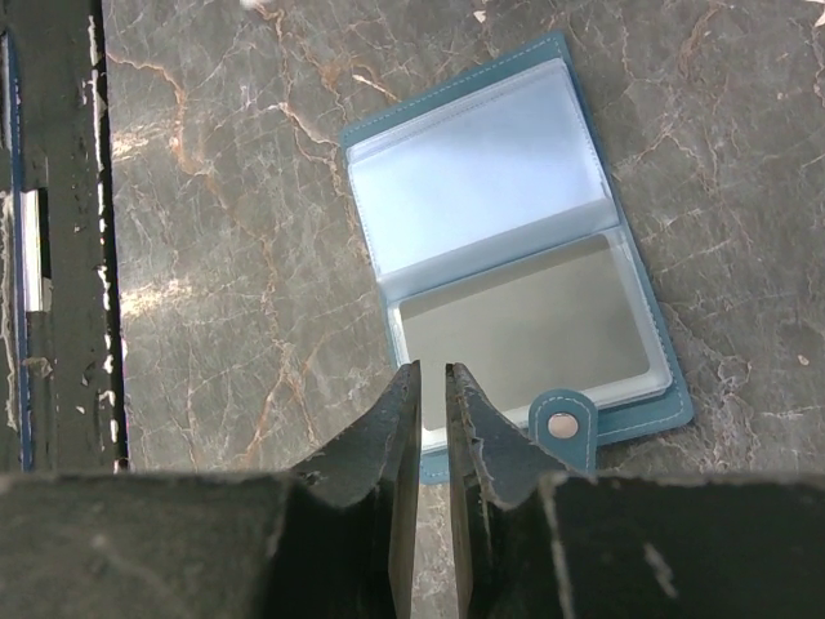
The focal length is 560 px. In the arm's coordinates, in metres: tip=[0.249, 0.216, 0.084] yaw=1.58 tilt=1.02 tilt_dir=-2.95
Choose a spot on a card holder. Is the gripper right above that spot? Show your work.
Card holder: at (500, 245)
Going straight down, the gripper lands at: (489, 373)
Error right in the image ~ 0.008 m
Error up in the image ~ 0.048 m
Image right, in the arm's axes = (cos(yaw), sin(yaw)) = (cos(1.58), sin(1.58)) = (-0.009, 1.000)
Image up, in the arm's axes = (-sin(yaw), cos(yaw)) = (-1.000, -0.009)
Move = error right * image right + error up * image up = 0.008 * (-0.009, 1.000) + 0.048 * (-1.000, -0.009) = (-0.048, 0.008) m
Target = tip + move = (0.249, 0.216) + (-0.048, 0.008) = (0.201, 0.224) m
Length of the move = sqrt((-0.048)**2 + 0.008**2) = 0.049 m
Lined up (within 0.02 m)? 0.049 >= 0.02, so no
